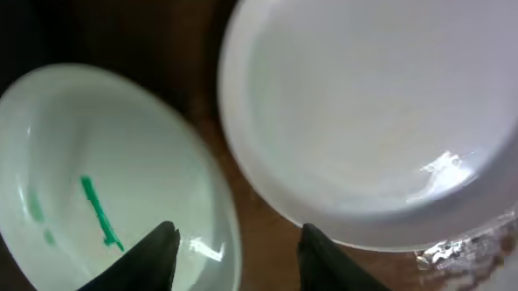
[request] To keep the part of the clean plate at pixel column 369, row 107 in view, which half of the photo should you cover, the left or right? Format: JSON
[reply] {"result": "left"}
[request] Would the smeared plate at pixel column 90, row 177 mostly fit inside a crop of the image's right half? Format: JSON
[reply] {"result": "no"}
